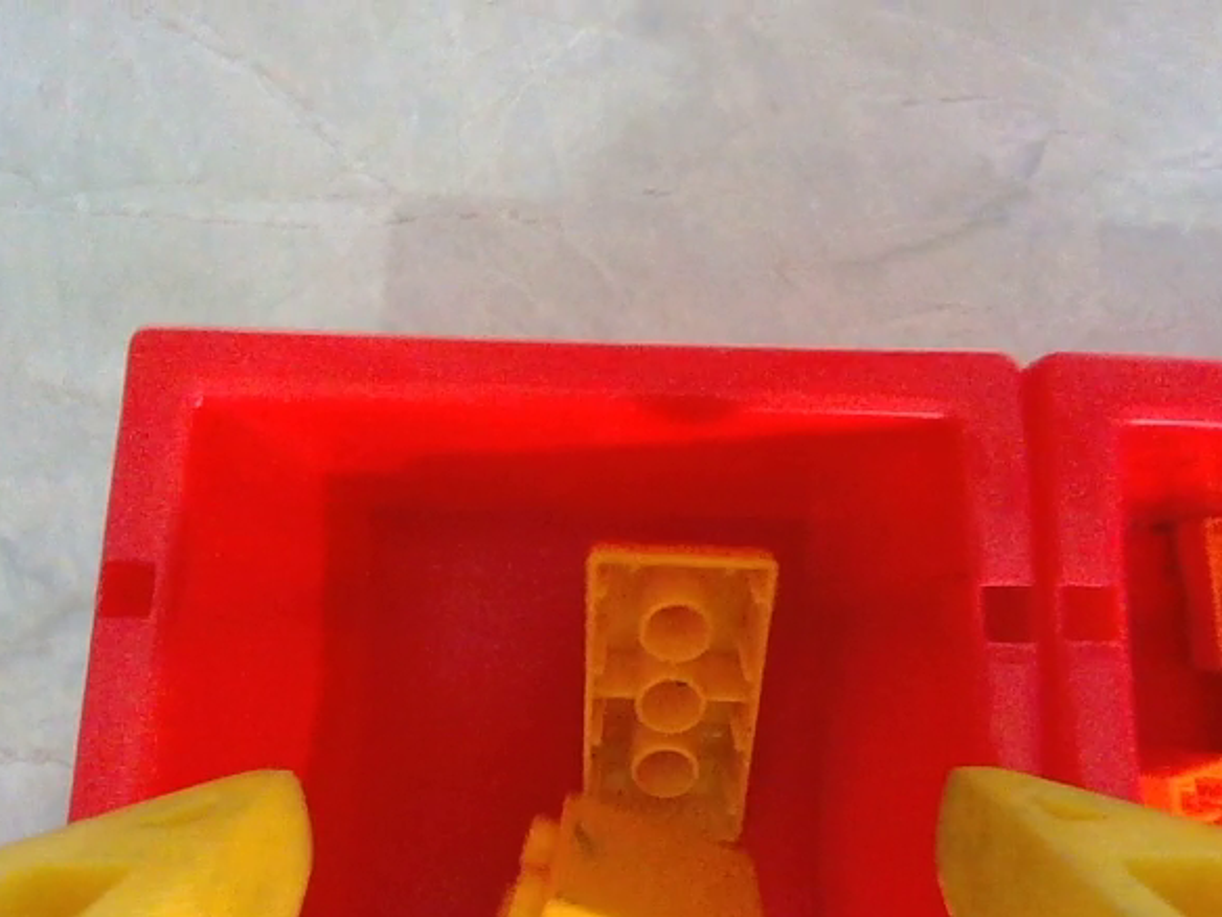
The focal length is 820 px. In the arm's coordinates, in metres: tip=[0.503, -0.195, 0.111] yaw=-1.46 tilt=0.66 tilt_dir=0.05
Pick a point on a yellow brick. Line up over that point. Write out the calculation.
Yellow brick: pixel (679, 694)
Spot straight below the gripper: (603, 763)
Error right in the image ~ 0.013 m
Error up in the image ~ 0.013 m
Image right, in the arm's axes = (cos(yaw), sin(yaw)) = (cos(-1.46), sin(-1.46)) = (0.111, -0.994)
Image up, in the arm's axes = (-sin(yaw), cos(yaw)) = (0.994, 0.111)
Move = error right * image right + error up * image up = 0.013 * (0.111, -0.994) + 0.013 * (0.994, 0.111) = (0.014, -0.011) m
Goal = tip + move = (0.503, -0.195) + (0.014, -0.011) = (0.517, -0.206) m
Distance to move = sqrt(0.014**2 + (-0.011)**2) = 0.018 m
Already lined up (within 0.02 m)? 0.018 < 0.02, so yes
